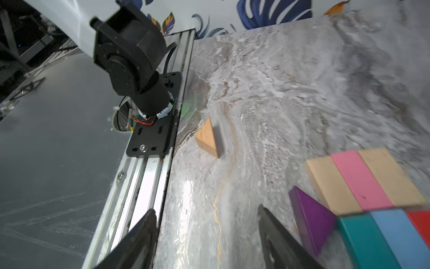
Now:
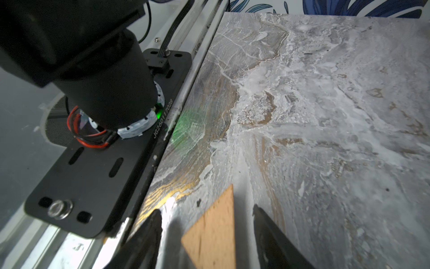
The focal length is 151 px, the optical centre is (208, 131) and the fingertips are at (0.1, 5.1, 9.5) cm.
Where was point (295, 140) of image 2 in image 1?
[238, 99]
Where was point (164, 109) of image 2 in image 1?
[174, 102]
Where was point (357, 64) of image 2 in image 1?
[269, 55]
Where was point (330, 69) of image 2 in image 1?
[256, 61]
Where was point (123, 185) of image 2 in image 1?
[166, 134]
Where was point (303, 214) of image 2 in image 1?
[242, 125]
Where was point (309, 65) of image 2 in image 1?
[245, 62]
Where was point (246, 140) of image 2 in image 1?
[216, 105]
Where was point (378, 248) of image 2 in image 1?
[270, 126]
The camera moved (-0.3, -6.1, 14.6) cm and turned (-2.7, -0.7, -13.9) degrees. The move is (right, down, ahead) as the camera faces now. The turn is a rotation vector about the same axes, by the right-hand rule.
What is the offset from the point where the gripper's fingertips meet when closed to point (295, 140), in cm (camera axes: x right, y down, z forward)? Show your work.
Match in image 1: (238, 99)
Lens distortion: small
Corrected for the turn = (238, 99) rotated by (2.7, 0.7, 13.9) degrees = (248, 100)
Disparity in x = 248 - 295 = -47 px
Pixels from centre = 248 - 208 = 40 px
Depth = (focal length · move right - pixels from centre · move ahead) / disparity = (151 · (-0.3) - 40 · 14.6) / (-47) = (-45.3 - 584) / (-47) = -629.3 / (-47) = 13.4 cm
Right of the camera = (x - centre x) · depth / focal length = (295 - 208) · 13.4 / 151 = 7.7 cm
Down from the camera = (y - centre y) · depth / focal length = (140 - 131) · 13.4 / 151 = 0.8 cm
Offset = (right, down, depth) - fingertips = (7.7, 0.8, 13.4) - (0.1, 5.1, 9.5) = (7.6, -4.3, 3.9) cm
Would the fingertips close on that exact spot? no
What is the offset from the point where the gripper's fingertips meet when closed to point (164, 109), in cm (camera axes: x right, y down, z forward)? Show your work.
Match in image 1: (174, 102)
Lens distortion: small, but non-square pixels can throw off triangulation
Estimated depth ≈ 14.9 cm
Right of the camera ≈ -4.3 cm
Down from the camera ≈ -2.0 cm
Offset = (right, down, depth) - fingertips = (-4.3, -2.0, 14.9) - (0.1, 5.1, 9.5) = (-4.4, -7.1, 5.4) cm
Would the fingertips close on that exact spot? no
